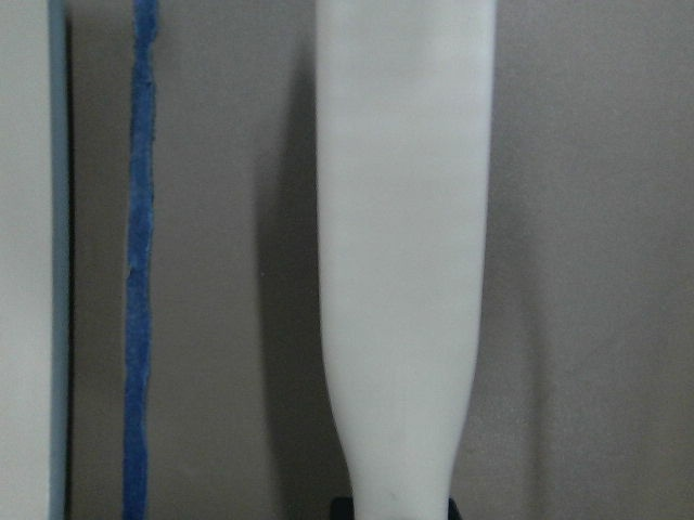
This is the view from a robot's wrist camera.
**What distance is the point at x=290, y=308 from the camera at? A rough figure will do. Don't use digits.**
twenty centimetres

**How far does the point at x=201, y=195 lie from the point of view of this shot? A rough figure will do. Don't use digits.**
nineteen centimetres

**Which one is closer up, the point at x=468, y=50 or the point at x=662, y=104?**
the point at x=468, y=50

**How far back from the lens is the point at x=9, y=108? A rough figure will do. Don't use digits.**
nineteen centimetres

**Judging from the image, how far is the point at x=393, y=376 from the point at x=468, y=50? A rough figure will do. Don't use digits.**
seven centimetres

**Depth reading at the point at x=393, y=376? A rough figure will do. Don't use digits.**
ten centimetres

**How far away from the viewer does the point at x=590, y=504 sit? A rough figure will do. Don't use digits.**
twenty centimetres

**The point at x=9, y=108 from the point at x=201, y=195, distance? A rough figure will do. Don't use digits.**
eight centimetres

